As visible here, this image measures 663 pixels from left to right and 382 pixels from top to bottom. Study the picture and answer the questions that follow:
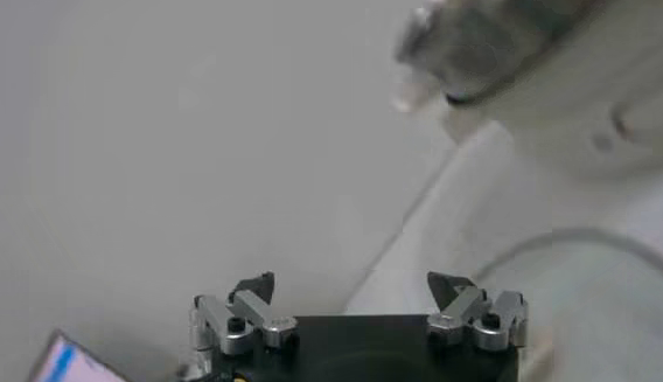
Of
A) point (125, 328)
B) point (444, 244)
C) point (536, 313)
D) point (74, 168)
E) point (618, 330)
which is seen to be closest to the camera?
point (618, 330)

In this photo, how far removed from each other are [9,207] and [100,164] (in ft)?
0.701

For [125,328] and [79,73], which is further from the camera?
[125,328]

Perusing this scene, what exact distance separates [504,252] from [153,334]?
2.438ft

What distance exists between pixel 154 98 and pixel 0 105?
282 millimetres

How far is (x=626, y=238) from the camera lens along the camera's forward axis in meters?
0.308

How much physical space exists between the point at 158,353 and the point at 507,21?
900 millimetres

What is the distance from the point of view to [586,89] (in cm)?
28.3

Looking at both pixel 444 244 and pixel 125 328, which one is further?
pixel 125 328

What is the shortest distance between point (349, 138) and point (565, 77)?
448mm

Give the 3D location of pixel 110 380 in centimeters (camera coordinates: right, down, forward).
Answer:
(-44.3, 37.8, 75.8)

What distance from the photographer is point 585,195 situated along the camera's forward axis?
37.0 centimetres

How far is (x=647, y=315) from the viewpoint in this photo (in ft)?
0.873

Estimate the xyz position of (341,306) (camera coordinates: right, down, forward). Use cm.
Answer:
(2.0, 24.1, 80.5)

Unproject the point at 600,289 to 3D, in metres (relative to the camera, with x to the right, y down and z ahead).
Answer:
(0.215, 0.078, 0.306)

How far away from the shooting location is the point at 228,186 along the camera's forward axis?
28.84 inches

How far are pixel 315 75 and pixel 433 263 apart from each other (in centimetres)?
37.2

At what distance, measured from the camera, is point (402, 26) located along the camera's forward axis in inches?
25.60

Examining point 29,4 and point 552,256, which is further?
point 29,4

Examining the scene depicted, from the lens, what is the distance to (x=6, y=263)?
0.778 m

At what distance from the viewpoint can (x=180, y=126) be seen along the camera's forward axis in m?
0.700

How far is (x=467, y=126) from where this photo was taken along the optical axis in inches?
15.18

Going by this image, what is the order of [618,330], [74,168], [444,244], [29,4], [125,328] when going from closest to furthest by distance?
[618,330] → [444,244] → [29,4] → [74,168] → [125,328]
